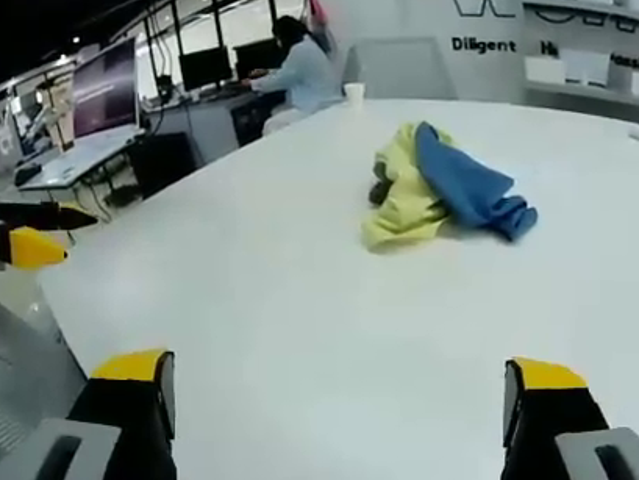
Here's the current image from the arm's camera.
estimated 3D distance, the spot at pixel [210, 216] to the spot at pixel [225, 433]: 14.8 inches
depth to the spot at pixel [225, 433]: 8.4 inches
dist the spot at pixel [185, 58] to the spot at pixel [564, 238]: 120.3 inches
the spot at pixel [327, 430] vs the spot at pixel [475, 186] closest: the spot at pixel [327, 430]
real distance the spot at pixel [327, 430] to the spot at pixel [352, 182]: 16.3 inches
depth difference (the spot at pixel [185, 58] farther than the spot at pixel [210, 216]): 75.7 inches
farther item, the spot at pixel [352, 182] vs the spot at pixel [564, 238]: the spot at pixel [352, 182]
